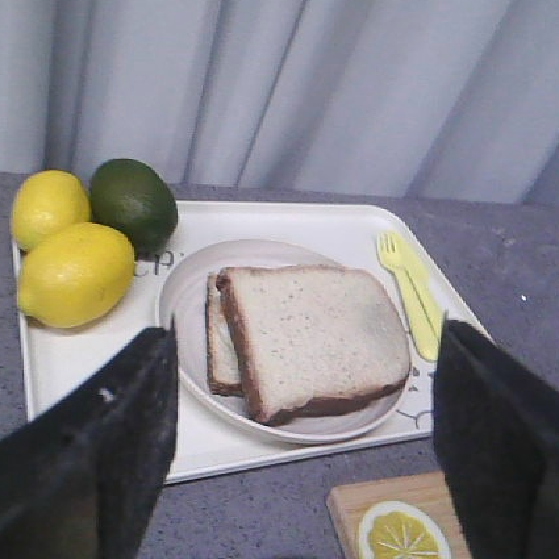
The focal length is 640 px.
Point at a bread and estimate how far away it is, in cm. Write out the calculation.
Location: (318, 334)
Opposite edges: (304, 266), (329, 413)
Apparent size = sqrt((329 - 304)^2 + (413 - 266)^2) = 149 px
True size ≈ 10.8 cm
Distance from the camera = focal length * true size / apparent size = 640 * 10.8 / 149 = 46.4 cm
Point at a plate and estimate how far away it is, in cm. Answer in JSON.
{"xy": [180, 301], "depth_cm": 50.8}
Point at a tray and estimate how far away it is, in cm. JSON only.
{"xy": [338, 230], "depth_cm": 64.7}
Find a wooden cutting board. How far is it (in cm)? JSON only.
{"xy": [424, 489], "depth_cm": 42.6}
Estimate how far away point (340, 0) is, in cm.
57.7
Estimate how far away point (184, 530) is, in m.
0.369
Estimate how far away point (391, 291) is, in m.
0.595
